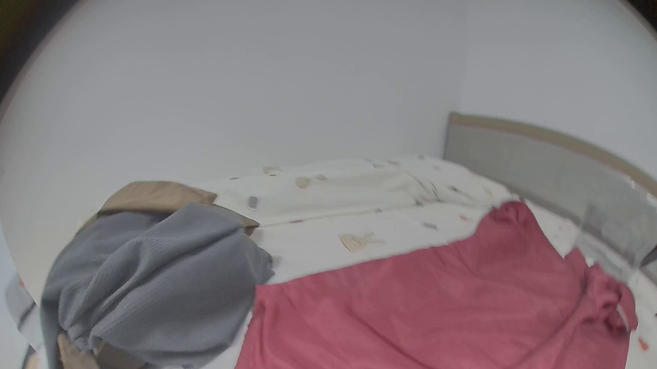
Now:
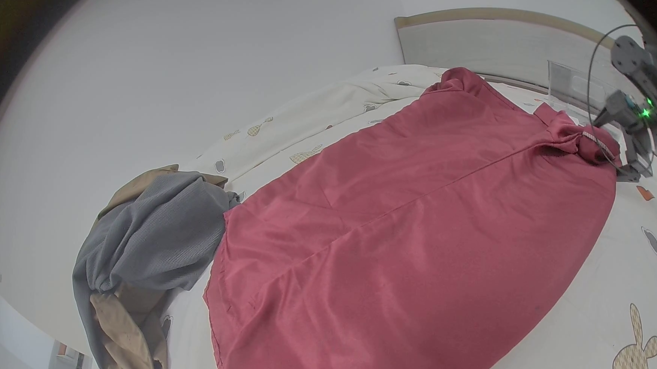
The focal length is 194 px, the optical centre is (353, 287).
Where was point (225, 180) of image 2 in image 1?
[256, 225]
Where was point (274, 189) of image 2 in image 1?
[327, 283]
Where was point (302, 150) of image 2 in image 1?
[350, 230]
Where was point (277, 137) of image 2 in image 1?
[324, 200]
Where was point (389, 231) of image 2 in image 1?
out of view
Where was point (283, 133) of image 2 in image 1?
[330, 198]
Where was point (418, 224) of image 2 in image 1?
out of view
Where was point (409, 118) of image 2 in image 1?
[473, 247]
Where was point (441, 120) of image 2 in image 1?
[498, 255]
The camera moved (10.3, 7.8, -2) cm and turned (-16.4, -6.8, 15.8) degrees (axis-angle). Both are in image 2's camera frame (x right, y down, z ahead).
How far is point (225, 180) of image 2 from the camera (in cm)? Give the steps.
Same point in image 1: (256, 225)
Lens distortion: too large to triangulate
Depth ~ 38.1 cm
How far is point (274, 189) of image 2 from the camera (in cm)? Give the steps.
Same point in image 1: (327, 283)
Lens distortion: too large to triangulate
Depth ~ 25.7 cm
